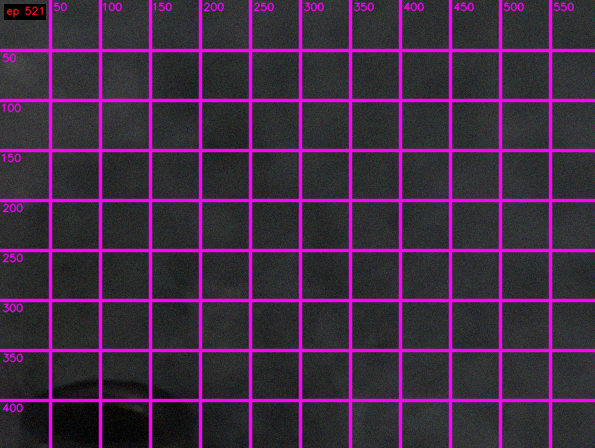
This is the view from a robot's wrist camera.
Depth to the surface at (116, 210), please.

11.4 centimeters.

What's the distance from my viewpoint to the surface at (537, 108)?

11.9 centimeters.

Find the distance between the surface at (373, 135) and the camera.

11.7 centimeters.

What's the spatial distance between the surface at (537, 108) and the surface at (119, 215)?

4.7 centimeters.

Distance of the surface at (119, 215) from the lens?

11.4 centimeters.

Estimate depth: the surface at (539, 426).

12.5 centimeters.

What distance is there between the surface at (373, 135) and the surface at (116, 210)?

3.0 centimeters.

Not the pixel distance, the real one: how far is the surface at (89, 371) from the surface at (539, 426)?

5.4 centimeters.

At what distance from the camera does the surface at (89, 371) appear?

11.6 centimeters.

